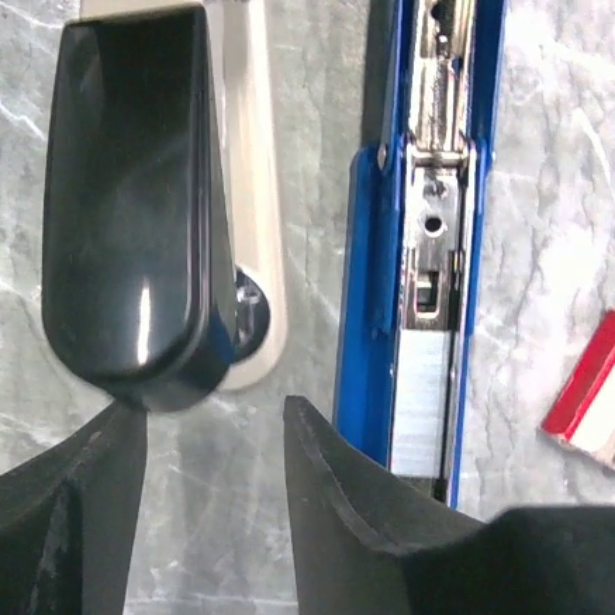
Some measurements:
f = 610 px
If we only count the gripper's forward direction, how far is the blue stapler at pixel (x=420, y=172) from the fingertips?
37 mm

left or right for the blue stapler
Right

